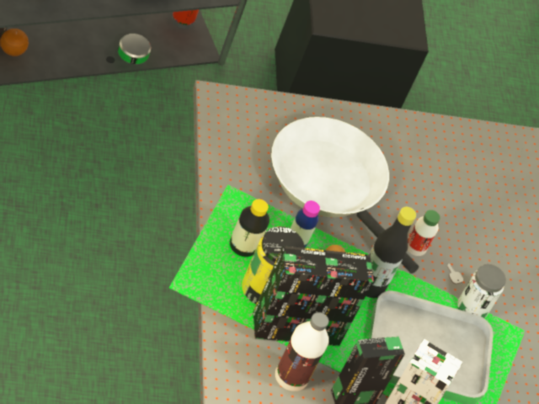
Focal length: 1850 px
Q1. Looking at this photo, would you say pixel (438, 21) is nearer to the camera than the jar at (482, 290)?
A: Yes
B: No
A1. B: No

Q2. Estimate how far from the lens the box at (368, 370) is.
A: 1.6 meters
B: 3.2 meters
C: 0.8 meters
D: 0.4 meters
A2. B: 3.2 meters

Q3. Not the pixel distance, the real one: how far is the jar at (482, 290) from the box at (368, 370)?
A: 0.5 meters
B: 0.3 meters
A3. B: 0.3 meters

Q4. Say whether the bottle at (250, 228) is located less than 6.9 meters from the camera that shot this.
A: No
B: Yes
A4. B: Yes

